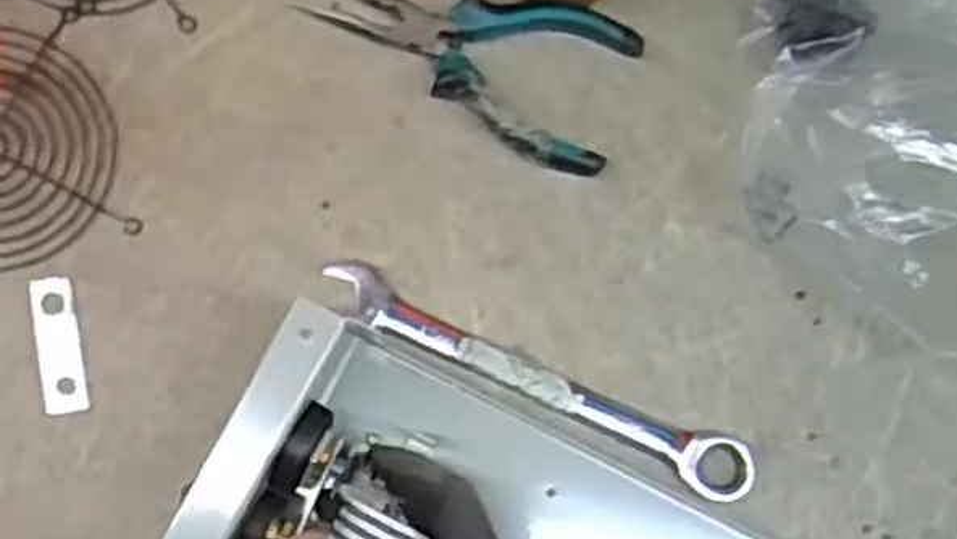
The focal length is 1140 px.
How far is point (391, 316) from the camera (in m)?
0.529
